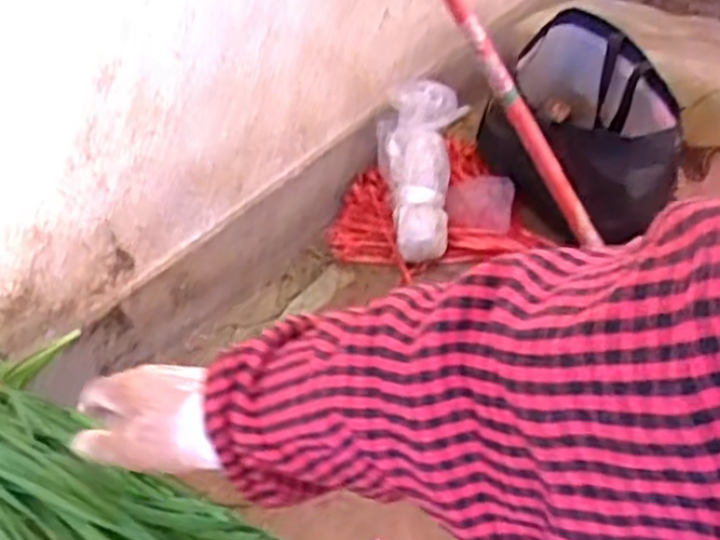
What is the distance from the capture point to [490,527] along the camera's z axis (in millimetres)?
361

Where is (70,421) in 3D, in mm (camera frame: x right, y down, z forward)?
(-261, 137, 695)

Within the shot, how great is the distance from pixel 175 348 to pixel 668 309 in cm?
94.6

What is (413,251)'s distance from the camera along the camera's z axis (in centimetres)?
121.9

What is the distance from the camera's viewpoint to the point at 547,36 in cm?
124.6

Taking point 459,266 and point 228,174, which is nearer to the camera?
point 228,174

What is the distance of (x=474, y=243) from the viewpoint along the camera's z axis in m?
1.237

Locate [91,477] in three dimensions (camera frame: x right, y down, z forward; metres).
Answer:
(-0.212, 0.164, 0.608)

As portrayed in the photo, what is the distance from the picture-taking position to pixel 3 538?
54.9cm

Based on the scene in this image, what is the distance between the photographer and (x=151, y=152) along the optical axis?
954mm

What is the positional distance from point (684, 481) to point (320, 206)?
1.112 meters

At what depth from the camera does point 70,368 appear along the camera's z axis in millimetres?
1001

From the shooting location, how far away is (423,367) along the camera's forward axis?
349 millimetres

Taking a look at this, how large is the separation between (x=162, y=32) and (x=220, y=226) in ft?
1.042

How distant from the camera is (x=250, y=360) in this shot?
0.447 metres

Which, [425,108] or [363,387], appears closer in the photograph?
[363,387]

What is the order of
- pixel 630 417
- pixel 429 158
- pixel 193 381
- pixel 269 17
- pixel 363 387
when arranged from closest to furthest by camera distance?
pixel 630 417 < pixel 363 387 < pixel 193 381 < pixel 269 17 < pixel 429 158

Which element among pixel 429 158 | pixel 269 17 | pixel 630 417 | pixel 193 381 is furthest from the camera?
pixel 429 158

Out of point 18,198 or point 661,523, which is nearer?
point 661,523

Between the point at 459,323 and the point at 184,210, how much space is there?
30.49 inches

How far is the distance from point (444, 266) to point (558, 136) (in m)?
0.301

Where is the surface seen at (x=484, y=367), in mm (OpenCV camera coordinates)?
(53, 41, 331)

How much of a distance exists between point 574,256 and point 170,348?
0.861m
